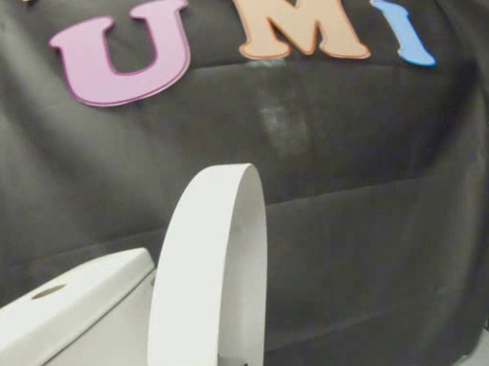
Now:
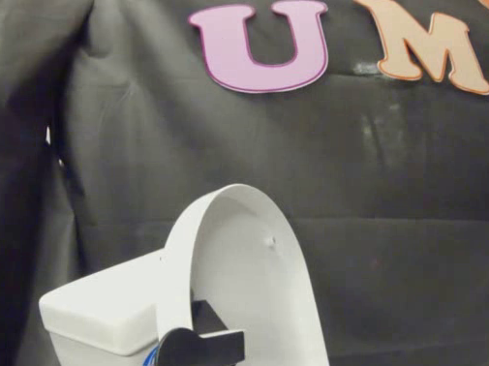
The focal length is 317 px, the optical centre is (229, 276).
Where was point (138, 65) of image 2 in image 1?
[6, 99]
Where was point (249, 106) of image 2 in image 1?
[117, 119]
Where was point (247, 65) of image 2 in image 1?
[109, 77]
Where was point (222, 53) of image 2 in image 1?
[83, 71]
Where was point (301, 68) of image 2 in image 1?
[163, 69]
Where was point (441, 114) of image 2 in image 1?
[317, 86]
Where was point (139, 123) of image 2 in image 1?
[12, 158]
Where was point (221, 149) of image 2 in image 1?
[95, 169]
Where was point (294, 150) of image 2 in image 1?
[167, 154]
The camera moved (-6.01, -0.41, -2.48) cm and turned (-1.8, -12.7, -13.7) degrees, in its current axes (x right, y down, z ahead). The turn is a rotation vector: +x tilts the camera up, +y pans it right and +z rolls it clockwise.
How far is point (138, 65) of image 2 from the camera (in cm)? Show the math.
Same point in image 1: (6, 99)
Lens distortion: too large to triangulate
Estimated depth ≈ 56.6 cm
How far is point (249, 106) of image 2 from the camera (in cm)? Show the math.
Same point in image 1: (117, 119)
Lens distortion: too large to triangulate
Estimated depth ≈ 58.3 cm
